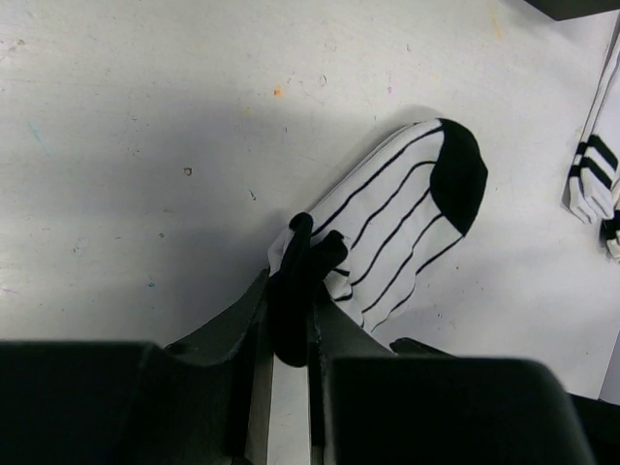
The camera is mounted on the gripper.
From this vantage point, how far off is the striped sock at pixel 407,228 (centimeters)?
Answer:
18.9 cm
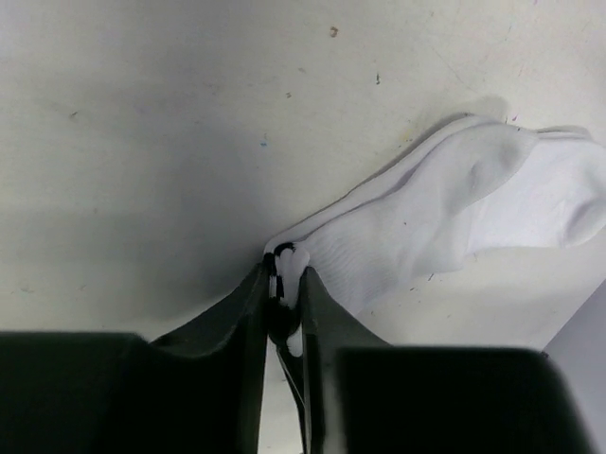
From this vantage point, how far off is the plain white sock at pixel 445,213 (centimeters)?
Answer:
18.2 cm
